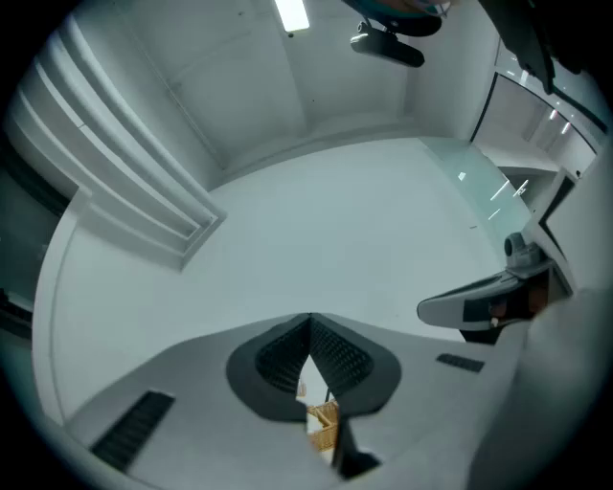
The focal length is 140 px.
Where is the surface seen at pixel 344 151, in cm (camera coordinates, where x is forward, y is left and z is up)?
(110.7, -32.6, 79.6)

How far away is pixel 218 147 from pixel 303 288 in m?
1.961

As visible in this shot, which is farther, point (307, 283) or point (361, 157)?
point (361, 157)

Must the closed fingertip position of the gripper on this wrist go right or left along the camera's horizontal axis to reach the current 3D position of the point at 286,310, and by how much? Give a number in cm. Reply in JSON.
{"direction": "left", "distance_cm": 11.1}

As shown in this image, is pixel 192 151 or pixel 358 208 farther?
pixel 192 151

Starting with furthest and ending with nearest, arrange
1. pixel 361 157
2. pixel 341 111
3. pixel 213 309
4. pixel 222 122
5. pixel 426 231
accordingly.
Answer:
pixel 341 111 → pixel 222 122 → pixel 361 157 → pixel 213 309 → pixel 426 231

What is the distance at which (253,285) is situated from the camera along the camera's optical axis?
0.796 m

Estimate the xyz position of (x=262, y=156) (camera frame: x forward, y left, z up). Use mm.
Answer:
(1516, 515, 1028)

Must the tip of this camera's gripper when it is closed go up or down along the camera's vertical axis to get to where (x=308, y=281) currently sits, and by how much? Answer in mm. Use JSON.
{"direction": "down", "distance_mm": 150}

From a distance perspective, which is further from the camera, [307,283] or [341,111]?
[341,111]

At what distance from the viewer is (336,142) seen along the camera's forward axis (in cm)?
141.6

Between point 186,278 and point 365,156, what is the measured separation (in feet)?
5.743

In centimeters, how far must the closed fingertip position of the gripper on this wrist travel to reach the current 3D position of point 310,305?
63.9

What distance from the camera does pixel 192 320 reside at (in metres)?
0.782

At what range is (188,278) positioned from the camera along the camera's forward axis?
92.7 cm

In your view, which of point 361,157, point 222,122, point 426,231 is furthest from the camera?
point 222,122

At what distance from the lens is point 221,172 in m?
1.627

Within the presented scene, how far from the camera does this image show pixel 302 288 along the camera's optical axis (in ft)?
2.418

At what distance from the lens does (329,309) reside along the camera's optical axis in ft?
2.181

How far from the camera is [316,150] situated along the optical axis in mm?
1409

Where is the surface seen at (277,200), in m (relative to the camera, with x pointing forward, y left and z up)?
(1.025, 0.215, 0.316)

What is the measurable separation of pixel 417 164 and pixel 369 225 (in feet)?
2.484

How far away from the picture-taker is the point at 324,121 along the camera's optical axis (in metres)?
1.602

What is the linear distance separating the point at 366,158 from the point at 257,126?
4.466ft

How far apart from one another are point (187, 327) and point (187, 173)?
104.8cm

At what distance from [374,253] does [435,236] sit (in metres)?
0.393

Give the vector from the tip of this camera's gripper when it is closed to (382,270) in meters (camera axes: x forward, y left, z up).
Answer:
(0.570, -0.379, -0.085)
